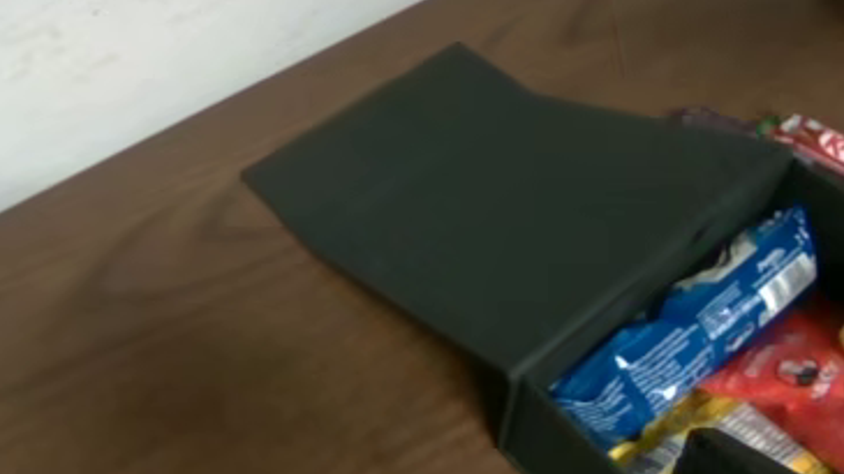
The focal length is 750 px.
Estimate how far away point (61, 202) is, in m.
0.519
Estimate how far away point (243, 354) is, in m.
0.431
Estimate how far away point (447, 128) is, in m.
0.517
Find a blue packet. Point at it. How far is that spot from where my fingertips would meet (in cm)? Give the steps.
Where the fingertips would meet: at (309, 465), depth ≈ 9.5 cm
Blue packet: at (664, 352), depth ≈ 35.4 cm
Ahead = object depth - fingertip depth = 35.4 - 9.5 = 25.9 cm
Right of the fingertips ≈ 16.6 cm
Down from the fingertips ≈ 3.9 cm
Straight-line distance = √(ahead² + right² + down²) = √(25.9² + 16.6² + 3.9²) = 31.0 cm
